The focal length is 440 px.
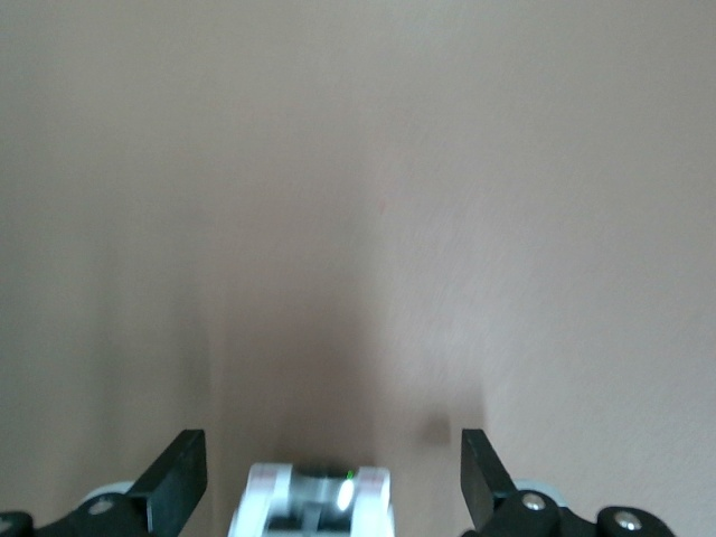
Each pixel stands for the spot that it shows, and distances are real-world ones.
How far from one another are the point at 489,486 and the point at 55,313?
0.162m

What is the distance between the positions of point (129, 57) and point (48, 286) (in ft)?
0.311

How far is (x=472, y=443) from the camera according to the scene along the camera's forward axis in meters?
0.135

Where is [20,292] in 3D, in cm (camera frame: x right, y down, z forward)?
(-12.9, 0.7, 16.3)

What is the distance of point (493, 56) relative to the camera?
17.1 cm

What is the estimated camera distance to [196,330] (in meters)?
0.162

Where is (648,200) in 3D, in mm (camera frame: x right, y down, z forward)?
(111, -28, 166)

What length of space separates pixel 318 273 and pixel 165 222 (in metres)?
0.062

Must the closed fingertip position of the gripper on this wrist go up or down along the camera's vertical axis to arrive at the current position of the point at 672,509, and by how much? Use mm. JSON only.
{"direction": "down", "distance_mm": 24}

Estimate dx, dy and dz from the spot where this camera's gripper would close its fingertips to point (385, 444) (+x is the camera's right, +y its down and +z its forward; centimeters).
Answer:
(1.9, 0.1, -0.5)

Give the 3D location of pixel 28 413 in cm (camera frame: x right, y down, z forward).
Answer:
(-12.3, 5.2, 15.9)

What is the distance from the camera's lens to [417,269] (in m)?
0.164

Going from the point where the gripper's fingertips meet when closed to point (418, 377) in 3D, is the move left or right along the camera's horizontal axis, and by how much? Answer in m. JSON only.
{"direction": "right", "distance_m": 0.032}

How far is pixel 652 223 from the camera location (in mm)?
166

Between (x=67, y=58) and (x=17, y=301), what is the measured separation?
97mm

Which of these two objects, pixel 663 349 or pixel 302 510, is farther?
pixel 663 349

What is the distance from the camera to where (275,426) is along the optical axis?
0.159 m

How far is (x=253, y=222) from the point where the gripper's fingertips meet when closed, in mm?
87

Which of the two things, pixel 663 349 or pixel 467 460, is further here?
pixel 663 349

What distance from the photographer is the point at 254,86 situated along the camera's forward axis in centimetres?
16.9

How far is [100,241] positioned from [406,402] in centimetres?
13.1

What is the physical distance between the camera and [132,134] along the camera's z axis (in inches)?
6.60

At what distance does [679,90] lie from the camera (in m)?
0.170

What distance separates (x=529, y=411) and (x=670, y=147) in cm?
11.7
